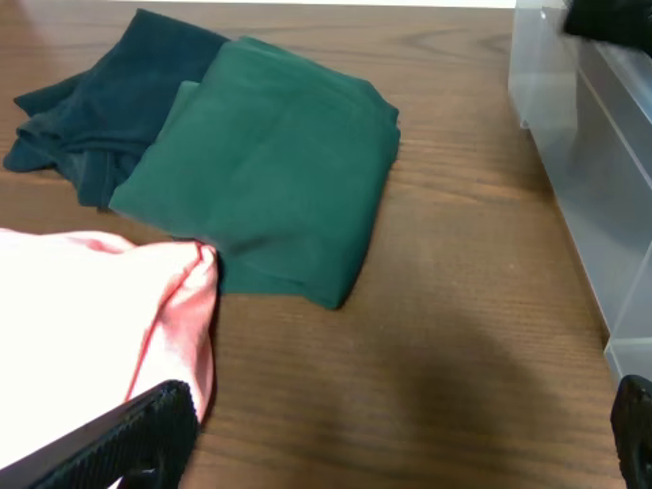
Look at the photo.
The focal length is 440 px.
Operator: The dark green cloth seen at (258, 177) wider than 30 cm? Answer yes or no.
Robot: no
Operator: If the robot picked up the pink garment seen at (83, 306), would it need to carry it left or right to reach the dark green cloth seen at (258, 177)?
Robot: right
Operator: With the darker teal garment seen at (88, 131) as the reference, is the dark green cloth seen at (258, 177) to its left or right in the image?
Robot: right
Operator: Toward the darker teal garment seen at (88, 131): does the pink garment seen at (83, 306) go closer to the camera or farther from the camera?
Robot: farther
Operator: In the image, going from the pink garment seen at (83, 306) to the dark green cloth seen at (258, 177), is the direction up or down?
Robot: up
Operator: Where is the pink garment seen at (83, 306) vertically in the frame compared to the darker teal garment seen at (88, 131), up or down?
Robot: down
